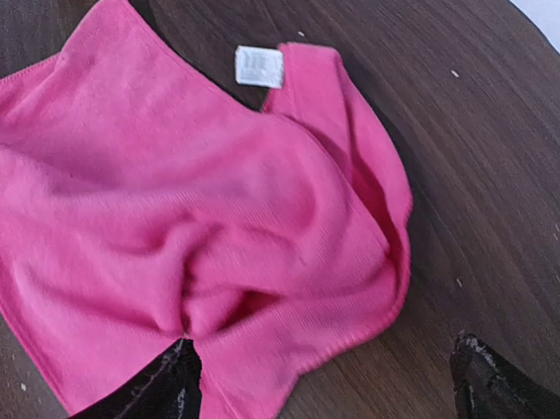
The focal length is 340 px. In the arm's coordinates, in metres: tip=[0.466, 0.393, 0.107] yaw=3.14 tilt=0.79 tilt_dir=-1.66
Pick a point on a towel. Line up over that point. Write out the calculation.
Towel: at (198, 211)
Where the gripper would land: (315, 337)
Offset right in the image ≈ -0.059 m
Offset up in the image ≈ 0.062 m
Image right, in the arm's axes = (cos(yaw), sin(yaw)) = (cos(3.14), sin(3.14)) = (-1.000, 0.002)
Image up, in the arm's axes = (-sin(yaw), cos(yaw)) = (-0.002, -1.000)
Move = offset right × image right + offset up × image up = -0.059 × (-1.000, 0.002) + 0.062 × (-0.002, -1.000) = (0.059, -0.062) m
New position = tip + move = (0.466, 0.393) + (0.059, -0.062) = (0.525, 0.331) m
Distance to move = √(0.059² + (-0.062)²) = 0.086 m
Lined up before the move (within 0.02 m)? 0.086 ≥ 0.02, so no
